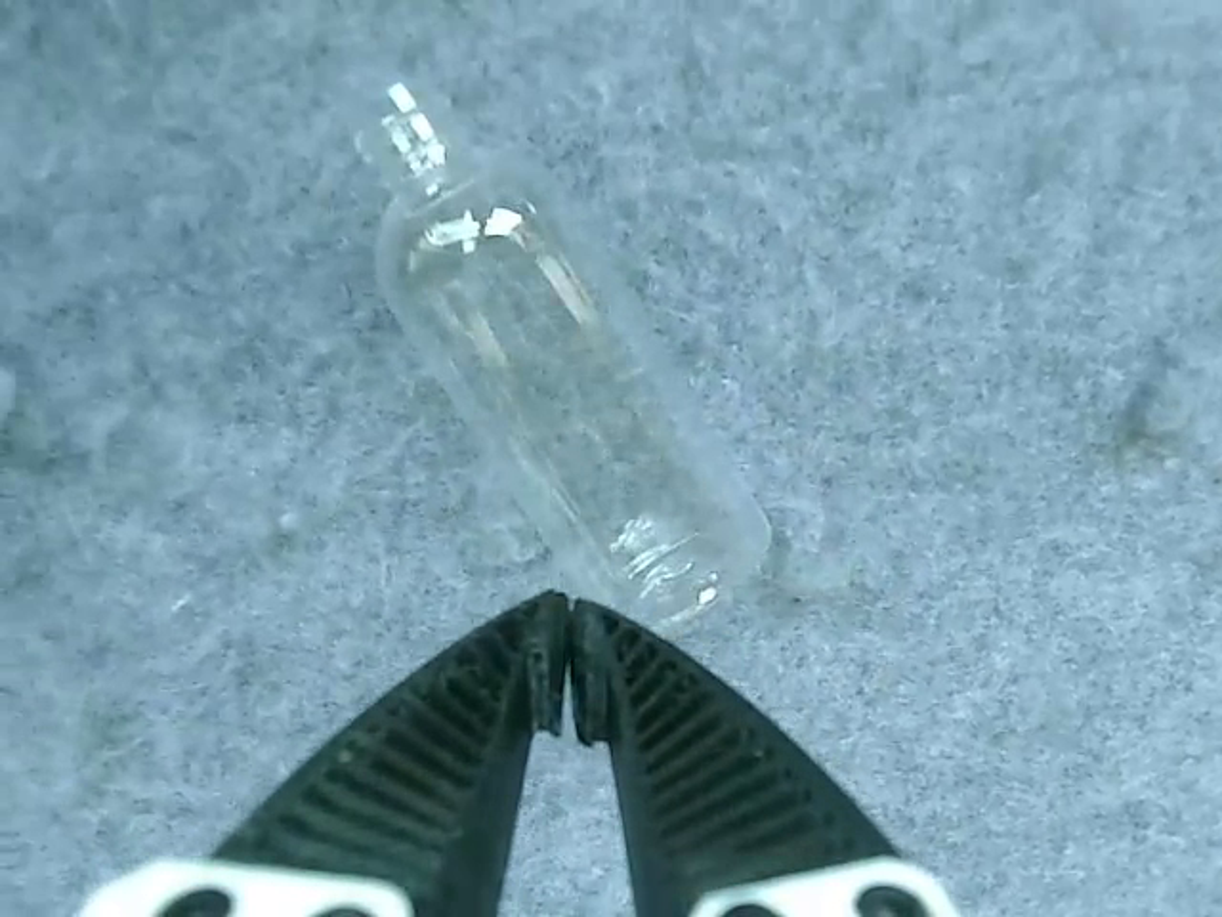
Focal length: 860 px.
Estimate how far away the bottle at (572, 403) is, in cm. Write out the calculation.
Real span ~ 13.3 cm
Edges: (389, 99), (700, 614)
Span in pixels = sqrt((700 - 389)**2 + (614 - 99)**2) = 602 px
Distance from the camera = focal length * real span / span in pixels = 860 * 13.3 / 602 = 19.0 cm
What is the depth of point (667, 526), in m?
0.200
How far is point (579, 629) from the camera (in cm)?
12.3
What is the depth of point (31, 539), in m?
0.202
